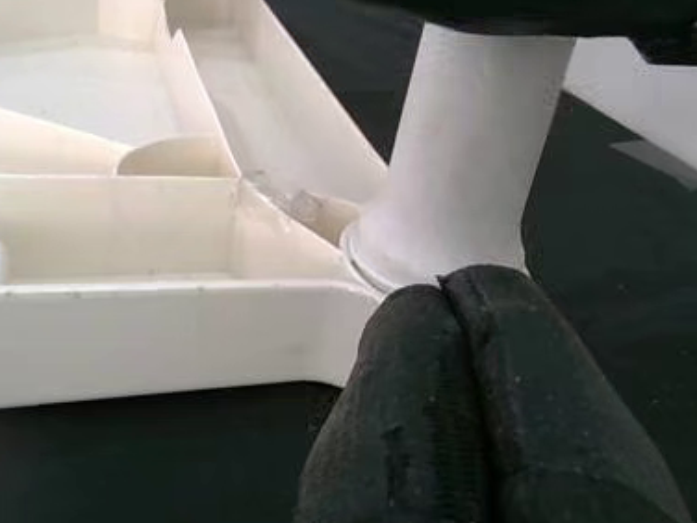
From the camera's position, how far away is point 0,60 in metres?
0.34

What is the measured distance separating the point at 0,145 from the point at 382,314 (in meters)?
0.17

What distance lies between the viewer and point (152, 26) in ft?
1.25

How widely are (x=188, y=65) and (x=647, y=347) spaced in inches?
8.54

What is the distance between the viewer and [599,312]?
0.30 meters

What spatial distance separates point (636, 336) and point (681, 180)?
17.8 cm

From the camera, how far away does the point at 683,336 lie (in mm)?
297

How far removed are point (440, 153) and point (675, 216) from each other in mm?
248

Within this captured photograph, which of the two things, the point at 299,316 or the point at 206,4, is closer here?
the point at 299,316

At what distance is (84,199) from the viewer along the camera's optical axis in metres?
0.21

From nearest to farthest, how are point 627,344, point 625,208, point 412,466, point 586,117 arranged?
1. point 412,466
2. point 627,344
3. point 625,208
4. point 586,117

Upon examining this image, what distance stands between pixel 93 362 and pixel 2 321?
0.074 ft

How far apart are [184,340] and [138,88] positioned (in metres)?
0.19

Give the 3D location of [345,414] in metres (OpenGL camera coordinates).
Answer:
(0.000, -0.014, -0.070)

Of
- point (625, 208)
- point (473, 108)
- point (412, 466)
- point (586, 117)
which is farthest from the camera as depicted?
point (586, 117)

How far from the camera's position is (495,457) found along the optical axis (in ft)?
0.21

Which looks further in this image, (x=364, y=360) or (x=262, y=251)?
(x=262, y=251)

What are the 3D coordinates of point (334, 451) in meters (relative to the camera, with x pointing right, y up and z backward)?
(-0.001, -0.016, -0.066)

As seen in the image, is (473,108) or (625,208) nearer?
(473,108)

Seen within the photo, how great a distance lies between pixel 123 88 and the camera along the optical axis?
0.34 m

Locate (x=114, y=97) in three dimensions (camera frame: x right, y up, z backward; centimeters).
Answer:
(-10.2, 7.2, -33.2)

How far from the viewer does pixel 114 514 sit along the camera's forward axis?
17.7 centimetres

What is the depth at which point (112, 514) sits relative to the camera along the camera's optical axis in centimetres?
17.7
